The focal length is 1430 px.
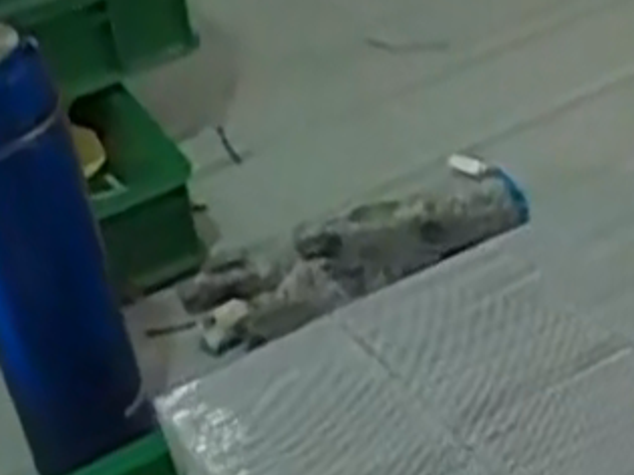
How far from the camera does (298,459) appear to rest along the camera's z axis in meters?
0.56

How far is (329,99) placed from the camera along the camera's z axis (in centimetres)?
106.4

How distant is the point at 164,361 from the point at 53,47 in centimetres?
21.4

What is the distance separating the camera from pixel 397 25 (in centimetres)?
119.3

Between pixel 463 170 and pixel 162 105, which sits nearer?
pixel 463 170

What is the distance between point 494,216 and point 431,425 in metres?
0.25

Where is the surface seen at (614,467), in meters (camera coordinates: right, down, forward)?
(0.115, 0.089, 0.545)

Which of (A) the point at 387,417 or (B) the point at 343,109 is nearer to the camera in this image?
(A) the point at 387,417

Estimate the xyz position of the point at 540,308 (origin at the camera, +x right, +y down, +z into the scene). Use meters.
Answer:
(0.098, 0.031, 0.623)

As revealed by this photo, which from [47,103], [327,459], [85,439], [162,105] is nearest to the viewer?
[327,459]

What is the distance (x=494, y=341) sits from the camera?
0.60 metres

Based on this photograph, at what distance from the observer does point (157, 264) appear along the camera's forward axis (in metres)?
0.83

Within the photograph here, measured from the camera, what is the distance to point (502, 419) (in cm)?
57.1

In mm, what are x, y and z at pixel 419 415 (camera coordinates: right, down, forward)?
(42, 73, 579)

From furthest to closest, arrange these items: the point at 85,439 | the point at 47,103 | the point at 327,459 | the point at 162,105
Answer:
the point at 162,105
the point at 85,439
the point at 47,103
the point at 327,459

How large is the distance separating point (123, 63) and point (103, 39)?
0.02 metres

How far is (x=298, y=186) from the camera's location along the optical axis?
105.6 cm

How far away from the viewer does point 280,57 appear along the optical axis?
1.07 meters

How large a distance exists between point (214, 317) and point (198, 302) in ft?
0.12

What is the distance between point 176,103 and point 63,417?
0.34 metres

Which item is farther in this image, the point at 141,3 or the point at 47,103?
the point at 141,3

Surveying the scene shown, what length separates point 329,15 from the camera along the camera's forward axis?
120.0cm

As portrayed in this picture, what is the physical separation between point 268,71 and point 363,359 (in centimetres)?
49.2
